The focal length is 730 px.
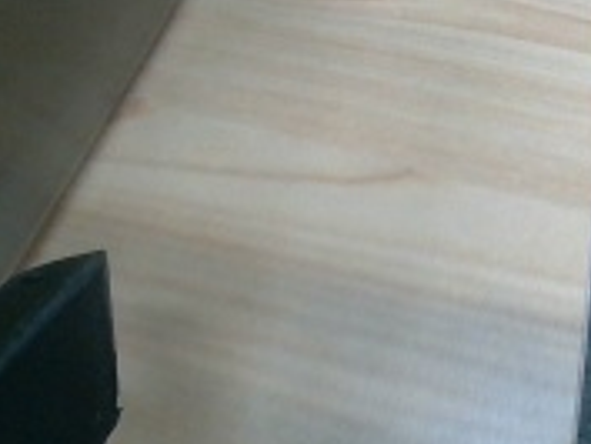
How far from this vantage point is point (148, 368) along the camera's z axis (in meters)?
0.14

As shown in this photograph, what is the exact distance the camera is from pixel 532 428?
0.13m

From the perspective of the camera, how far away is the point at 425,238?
0.15m

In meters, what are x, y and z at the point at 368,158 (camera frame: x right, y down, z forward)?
(0.017, -0.014, 0.167)

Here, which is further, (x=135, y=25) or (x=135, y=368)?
(x=135, y=25)

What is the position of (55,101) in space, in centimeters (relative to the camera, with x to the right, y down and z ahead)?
(-4.9, -2.4, 15.1)

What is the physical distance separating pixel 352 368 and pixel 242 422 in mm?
23

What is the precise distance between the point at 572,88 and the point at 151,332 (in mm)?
120

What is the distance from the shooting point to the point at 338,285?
0.15m

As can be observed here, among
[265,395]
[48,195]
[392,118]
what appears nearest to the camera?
[265,395]

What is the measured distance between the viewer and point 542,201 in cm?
16.1

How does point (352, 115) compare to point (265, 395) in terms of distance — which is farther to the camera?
point (352, 115)

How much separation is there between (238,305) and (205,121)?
0.05 metres

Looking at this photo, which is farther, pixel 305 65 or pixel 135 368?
pixel 305 65

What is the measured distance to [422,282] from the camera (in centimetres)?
14.8

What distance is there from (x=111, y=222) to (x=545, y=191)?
96 mm

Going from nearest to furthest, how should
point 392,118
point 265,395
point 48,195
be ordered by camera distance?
point 265,395
point 48,195
point 392,118

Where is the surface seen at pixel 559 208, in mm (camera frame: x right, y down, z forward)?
(59, -3, 160)

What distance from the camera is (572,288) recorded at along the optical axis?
0.15m

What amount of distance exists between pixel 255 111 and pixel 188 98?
16 millimetres

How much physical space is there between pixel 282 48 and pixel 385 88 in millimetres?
29

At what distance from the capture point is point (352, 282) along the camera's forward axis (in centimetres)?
14.7

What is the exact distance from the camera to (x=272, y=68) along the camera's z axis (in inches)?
7.23
